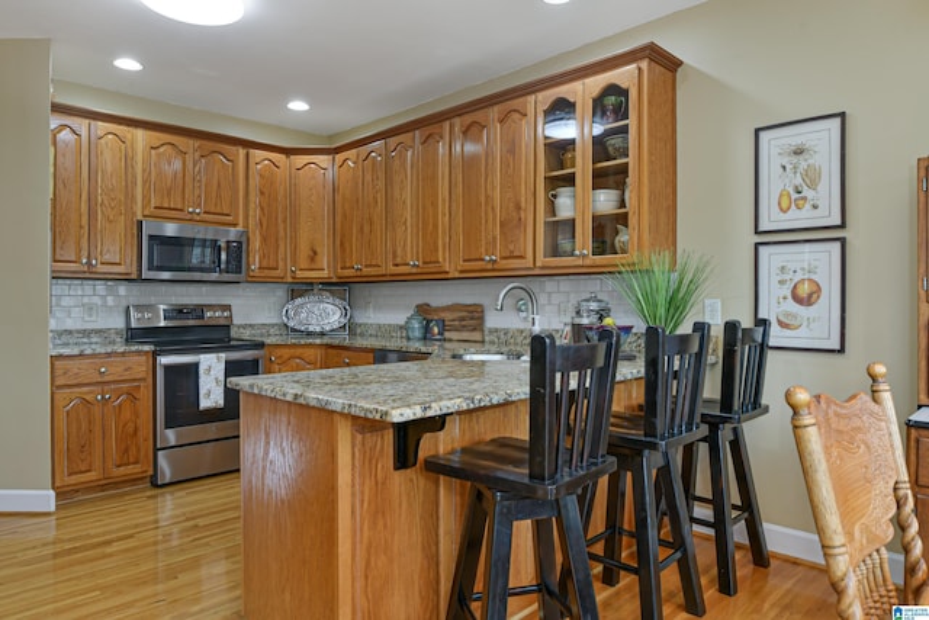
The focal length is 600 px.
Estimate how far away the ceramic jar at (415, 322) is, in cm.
432.0
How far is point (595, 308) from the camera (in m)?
3.24
